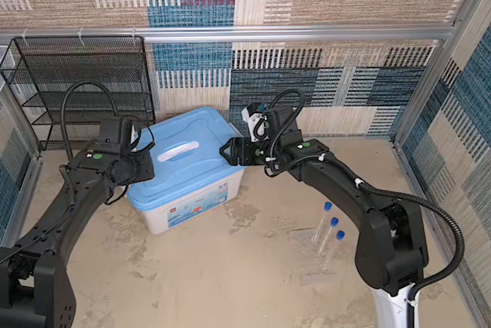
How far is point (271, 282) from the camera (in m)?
0.95
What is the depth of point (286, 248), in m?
0.98
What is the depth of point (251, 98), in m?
1.17
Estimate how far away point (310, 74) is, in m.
1.11
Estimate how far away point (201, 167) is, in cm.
94.1
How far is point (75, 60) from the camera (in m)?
1.04
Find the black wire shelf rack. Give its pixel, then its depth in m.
(70, 85), 0.726 m
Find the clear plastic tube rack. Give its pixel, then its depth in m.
(315, 257), 0.927 m
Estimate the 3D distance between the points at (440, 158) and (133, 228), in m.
0.89
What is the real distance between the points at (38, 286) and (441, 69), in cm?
113.7
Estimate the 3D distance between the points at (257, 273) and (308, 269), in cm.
12.6
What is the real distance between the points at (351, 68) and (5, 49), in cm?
92.3
